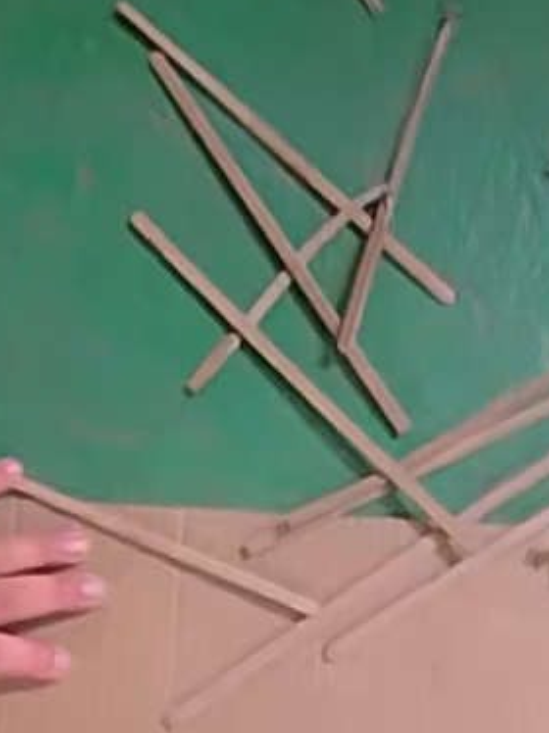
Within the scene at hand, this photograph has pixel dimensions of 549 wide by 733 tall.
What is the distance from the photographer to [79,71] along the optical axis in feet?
2.15

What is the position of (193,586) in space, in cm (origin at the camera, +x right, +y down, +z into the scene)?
(-3.8, 10.4, 56.6)

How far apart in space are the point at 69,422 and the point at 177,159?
0.493 ft

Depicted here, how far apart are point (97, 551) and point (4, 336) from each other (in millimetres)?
123

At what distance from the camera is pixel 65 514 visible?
57.7 centimetres

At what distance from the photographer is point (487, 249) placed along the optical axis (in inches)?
25.13

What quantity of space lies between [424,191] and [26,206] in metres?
0.21

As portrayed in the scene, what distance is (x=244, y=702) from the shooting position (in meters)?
0.55

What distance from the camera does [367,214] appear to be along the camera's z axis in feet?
2.05

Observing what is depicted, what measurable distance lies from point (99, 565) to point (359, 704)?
0.453ft

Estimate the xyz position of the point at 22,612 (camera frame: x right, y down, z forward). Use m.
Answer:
(-0.115, 0.112, 0.548)

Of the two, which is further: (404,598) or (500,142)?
(500,142)

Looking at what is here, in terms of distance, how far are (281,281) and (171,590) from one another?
0.546 feet

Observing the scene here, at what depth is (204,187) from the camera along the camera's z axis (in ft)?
2.08

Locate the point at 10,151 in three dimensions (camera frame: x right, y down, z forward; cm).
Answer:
(-14.1, -11.4, 66.0)

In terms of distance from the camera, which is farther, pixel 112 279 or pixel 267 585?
pixel 112 279

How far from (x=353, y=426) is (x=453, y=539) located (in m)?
0.07

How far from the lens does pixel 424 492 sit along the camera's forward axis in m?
0.58

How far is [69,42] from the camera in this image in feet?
2.16

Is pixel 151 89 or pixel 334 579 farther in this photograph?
pixel 151 89

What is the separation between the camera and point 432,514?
57.5 centimetres
